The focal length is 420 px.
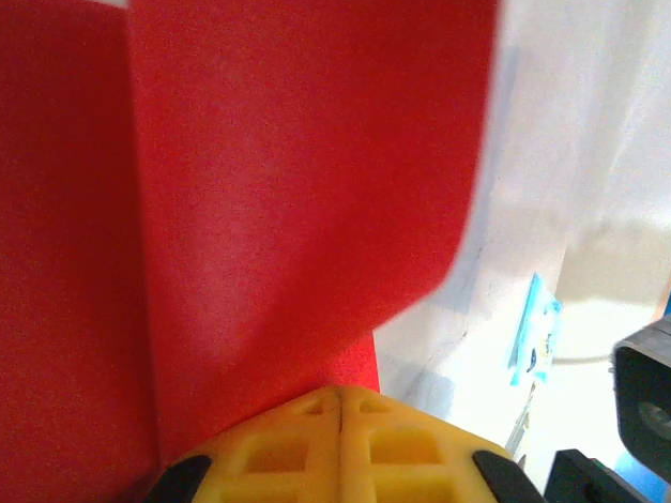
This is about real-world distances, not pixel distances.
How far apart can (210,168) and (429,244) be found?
0.089 metres

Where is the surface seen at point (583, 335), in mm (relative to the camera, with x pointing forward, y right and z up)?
(604, 359, -121)

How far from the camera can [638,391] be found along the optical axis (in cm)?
11.0

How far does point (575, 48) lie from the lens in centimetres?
26.8

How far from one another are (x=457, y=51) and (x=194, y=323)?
0.108 meters

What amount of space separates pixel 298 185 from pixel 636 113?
0.621 m

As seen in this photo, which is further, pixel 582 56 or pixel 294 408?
pixel 582 56

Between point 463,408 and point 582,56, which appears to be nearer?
point 463,408

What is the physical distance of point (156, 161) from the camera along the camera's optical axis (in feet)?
0.176

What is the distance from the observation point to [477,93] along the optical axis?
0.468ft

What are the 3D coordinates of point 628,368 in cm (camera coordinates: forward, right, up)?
(10.9, 7.7, -3.1)

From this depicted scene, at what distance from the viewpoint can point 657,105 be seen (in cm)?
51.8

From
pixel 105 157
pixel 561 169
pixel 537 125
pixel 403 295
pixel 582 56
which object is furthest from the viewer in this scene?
pixel 561 169

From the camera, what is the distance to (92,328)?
0.051 metres

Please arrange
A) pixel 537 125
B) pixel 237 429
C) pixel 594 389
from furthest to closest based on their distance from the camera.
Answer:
pixel 594 389
pixel 537 125
pixel 237 429

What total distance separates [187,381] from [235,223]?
0.083 ft

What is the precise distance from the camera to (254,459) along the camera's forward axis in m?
0.070

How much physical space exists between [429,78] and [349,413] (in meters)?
0.087

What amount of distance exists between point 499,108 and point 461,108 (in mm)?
41

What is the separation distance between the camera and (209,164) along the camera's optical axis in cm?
6.0

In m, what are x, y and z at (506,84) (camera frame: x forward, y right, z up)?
(0.166, 0.068, 0.067)

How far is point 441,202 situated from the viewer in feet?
0.447

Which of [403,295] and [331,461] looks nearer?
[331,461]
